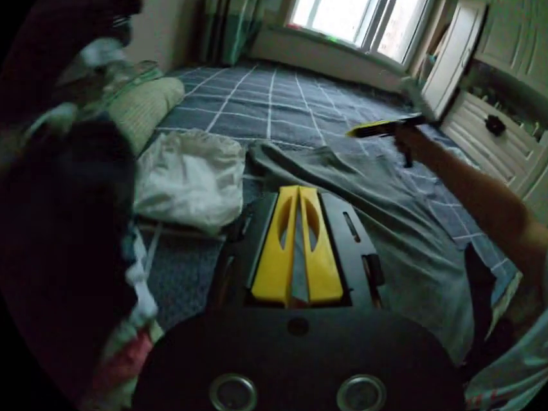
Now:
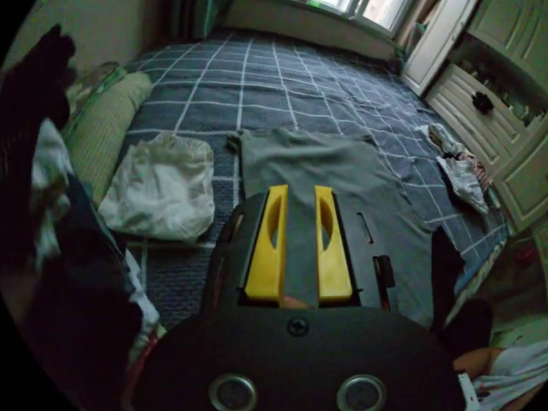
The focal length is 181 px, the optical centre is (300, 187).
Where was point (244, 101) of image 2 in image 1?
[272, 117]
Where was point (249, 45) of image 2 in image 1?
[274, 74]
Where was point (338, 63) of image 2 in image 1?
[356, 95]
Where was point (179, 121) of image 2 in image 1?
[210, 126]
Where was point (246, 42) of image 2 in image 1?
[270, 72]
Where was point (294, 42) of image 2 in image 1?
[315, 75]
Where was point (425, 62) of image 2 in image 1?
[437, 91]
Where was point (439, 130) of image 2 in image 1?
[456, 153]
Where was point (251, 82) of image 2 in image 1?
[278, 103]
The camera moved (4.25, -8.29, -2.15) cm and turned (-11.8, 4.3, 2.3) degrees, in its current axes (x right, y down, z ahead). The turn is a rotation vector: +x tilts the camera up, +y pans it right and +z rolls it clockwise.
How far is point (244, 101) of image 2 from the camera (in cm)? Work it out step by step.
Match in image 1: (272, 117)
Lens distortion: too large to triangulate
Depth by eye ≈ 64.2 cm
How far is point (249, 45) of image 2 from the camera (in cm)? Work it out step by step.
Match in image 1: (274, 74)
Lens distortion: too large to triangulate
Depth by eye ≈ 113.0 cm
